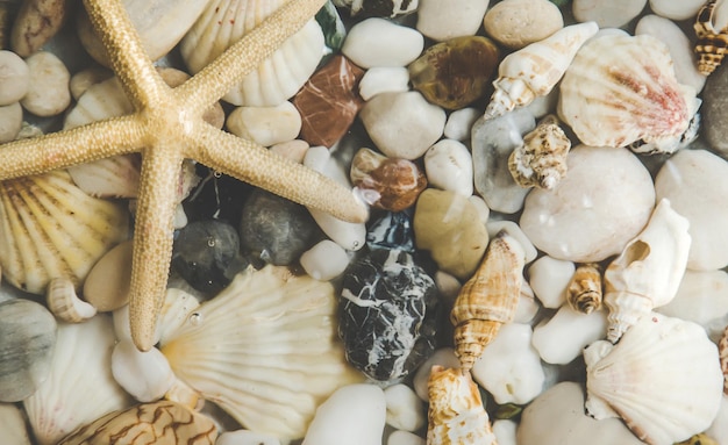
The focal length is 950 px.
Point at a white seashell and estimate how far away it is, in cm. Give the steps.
Location: (647, 270)
Edges: (608, 338), (678, 214)
Size in the image = √((678 - 608)² + (338 - 214)²) = 142 px
True size ≈ 3.9 cm
Distance = focal length · true size / size in the image = 950 · 3.9 / 142 = 26.1 cm
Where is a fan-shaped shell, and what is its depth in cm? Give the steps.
Location: (626, 94)
Edges: (563, 78), (694, 112)
Size in the image = √((694 - 563)² + (112 - 78)²) = 135 px
True size ≈ 3.8 cm
Distance = focal length · true size / size in the image = 950 · 3.8 / 135 = 26.7 cm
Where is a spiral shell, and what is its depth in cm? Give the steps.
Location: (487, 299)
Edges: (461, 364), (513, 238)
Size in the image = √((513 - 461)² + (364 - 238)²) = 136 px
True size ≈ 3.8 cm
Distance = focal length · true size / size in the image = 950 · 3.8 / 136 = 26.5 cm
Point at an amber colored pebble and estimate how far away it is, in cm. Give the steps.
Location: (329, 101)
Edges: (312, 145), (345, 58)
Size in the image = √((345 - 312)² + (145 - 58)²) = 93 px
True size ≈ 2.7 cm
Distance = focal length · true size / size in the image = 950 · 2.7 / 93 = 27.6 cm
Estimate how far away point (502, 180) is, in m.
0.270
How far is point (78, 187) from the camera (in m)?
0.268
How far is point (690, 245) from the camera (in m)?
0.265
